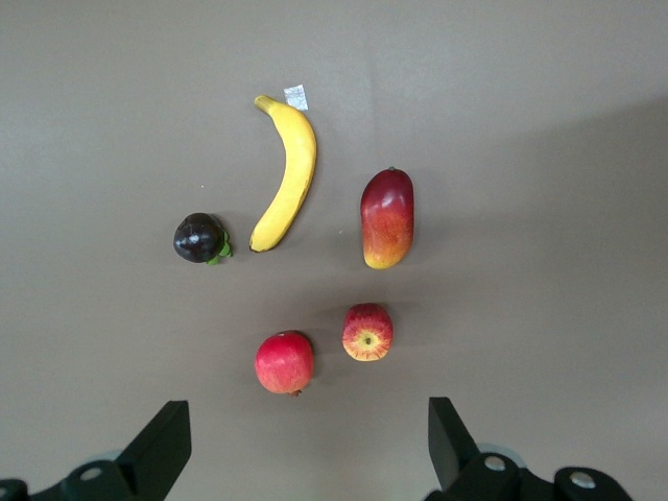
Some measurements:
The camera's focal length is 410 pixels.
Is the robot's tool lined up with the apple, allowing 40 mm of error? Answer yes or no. No
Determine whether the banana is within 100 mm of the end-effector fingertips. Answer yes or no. No
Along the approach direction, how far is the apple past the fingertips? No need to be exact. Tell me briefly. I'd say 324 mm.
